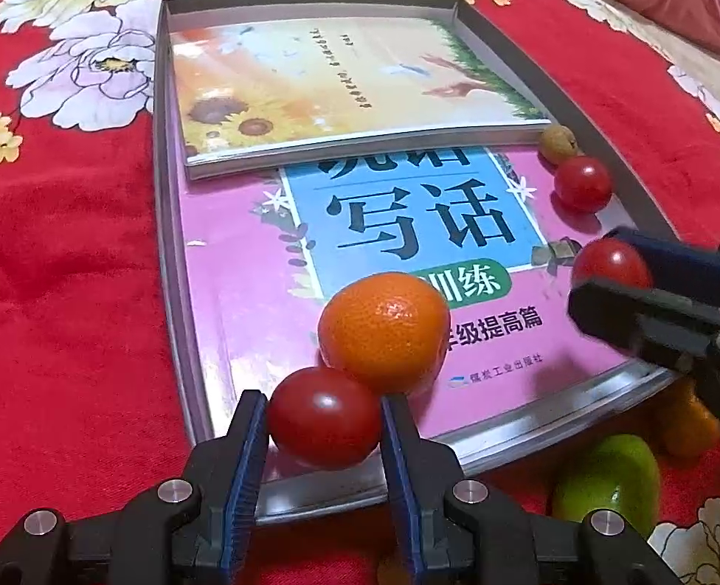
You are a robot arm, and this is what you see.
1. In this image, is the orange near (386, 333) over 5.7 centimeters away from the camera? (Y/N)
Y
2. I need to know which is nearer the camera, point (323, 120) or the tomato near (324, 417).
the tomato near (324, 417)
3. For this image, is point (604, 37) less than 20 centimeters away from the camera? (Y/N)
N
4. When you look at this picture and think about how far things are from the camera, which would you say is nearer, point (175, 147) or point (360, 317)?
point (360, 317)
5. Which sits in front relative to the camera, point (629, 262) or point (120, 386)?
point (629, 262)
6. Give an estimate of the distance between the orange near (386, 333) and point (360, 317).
approx. 0.8 centimeters
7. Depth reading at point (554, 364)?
approx. 17.2 centimeters
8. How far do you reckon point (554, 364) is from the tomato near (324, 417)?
approx. 10.8 centimeters
